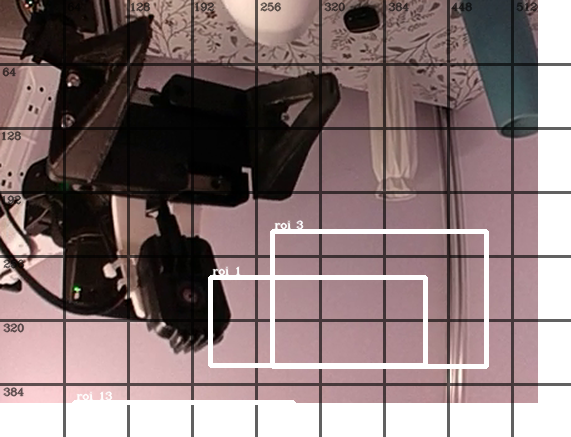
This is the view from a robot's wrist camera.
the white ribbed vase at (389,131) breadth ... 0.081 metres
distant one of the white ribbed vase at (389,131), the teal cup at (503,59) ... the white ribbed vase
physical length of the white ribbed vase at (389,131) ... 0.245 metres
